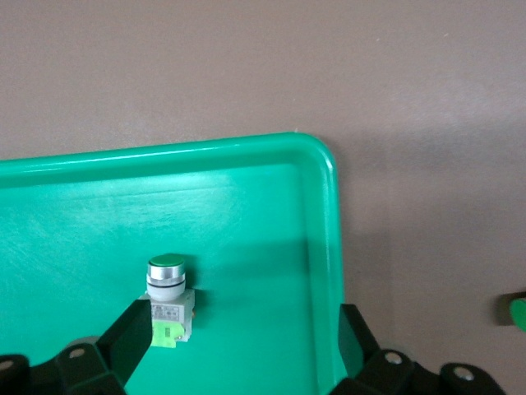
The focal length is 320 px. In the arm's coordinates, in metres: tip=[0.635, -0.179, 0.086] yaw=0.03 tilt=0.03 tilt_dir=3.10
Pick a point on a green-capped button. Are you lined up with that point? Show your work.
Green-capped button: pixel (168, 259)
Going straight down, the gripper lands at: (255, 269)
Gap right in the image: about -0.066 m
Gap up in the image: about 0.012 m
Image right, in the arm's axes = (cos(yaw), sin(yaw)) = (cos(0.03), sin(0.03)) = (1.000, 0.030)
Image up, in the arm's axes = (-sin(yaw), cos(yaw)) = (-0.030, 1.000)
Move = gap right * image right + gap up * image up = -0.066 * (1.000, 0.030) + 0.012 * (-0.030, 1.000) = (-0.066, 0.010) m
New position = tip + move = (0.635, -0.179) + (-0.066, 0.010) = (0.569, -0.169) m
Length of the move = sqrt((-0.066)^2 + 0.010^2) = 0.067 m
Lined up (within 0.02 m)? 0.067 >= 0.02, so no
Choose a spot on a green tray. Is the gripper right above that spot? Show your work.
Green tray: pixel (243, 205)
Going straight down, the gripper lands at: (255, 269)
Gap right in the image: about -0.008 m
Gap up in the image: about 0.052 m
Image right, in the arm's axes = (cos(yaw), sin(yaw)) = (cos(0.03), sin(0.03)) = (1.000, 0.030)
Image up, in the arm's axes = (-sin(yaw), cos(yaw)) = (-0.030, 1.000)
Move = gap right * image right + gap up * image up = -0.008 * (1.000, 0.030) + 0.052 * (-0.030, 1.000) = (-0.010, 0.052) m
New position = tip + move = (0.635, -0.179) + (-0.010, 0.052) = (0.625, -0.127) m
Length of the move = sqrt((-0.010)^2 + 0.052^2) = 0.053 m
Lined up (within 0.02 m)? 0.053 >= 0.02, so no
